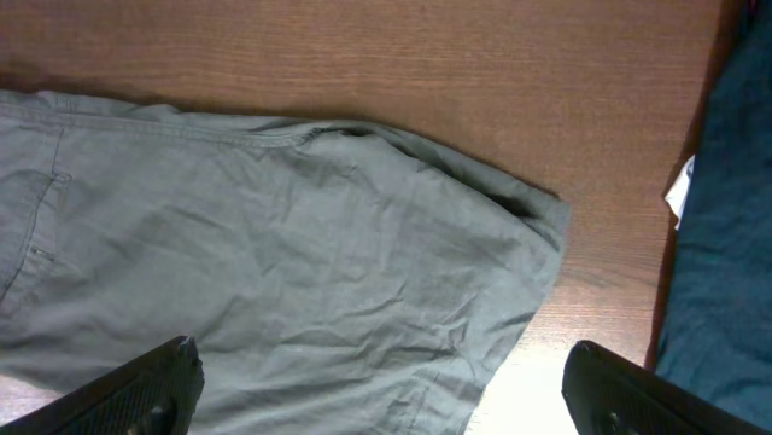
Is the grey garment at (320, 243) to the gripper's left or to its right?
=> left
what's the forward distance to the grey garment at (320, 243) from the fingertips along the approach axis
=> around 24.2 cm
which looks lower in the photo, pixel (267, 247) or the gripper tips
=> the gripper tips
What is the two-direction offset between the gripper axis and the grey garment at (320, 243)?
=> 5.8 cm to the left, 9.9 cm down
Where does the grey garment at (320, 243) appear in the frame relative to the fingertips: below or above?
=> above
